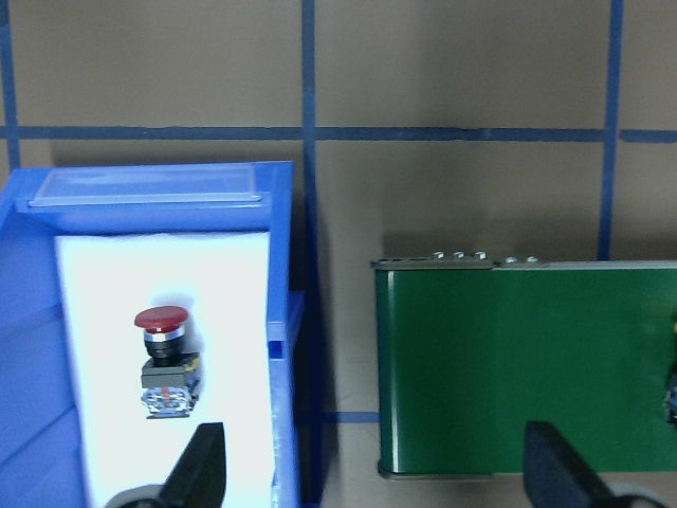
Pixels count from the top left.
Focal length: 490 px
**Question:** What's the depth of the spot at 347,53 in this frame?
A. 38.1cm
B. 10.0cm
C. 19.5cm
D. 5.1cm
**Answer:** A

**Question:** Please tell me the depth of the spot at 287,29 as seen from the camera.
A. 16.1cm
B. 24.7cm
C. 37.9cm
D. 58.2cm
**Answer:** C

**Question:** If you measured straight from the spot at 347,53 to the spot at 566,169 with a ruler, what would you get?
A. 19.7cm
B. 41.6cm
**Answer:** A

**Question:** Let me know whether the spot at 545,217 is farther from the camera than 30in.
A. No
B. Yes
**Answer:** A

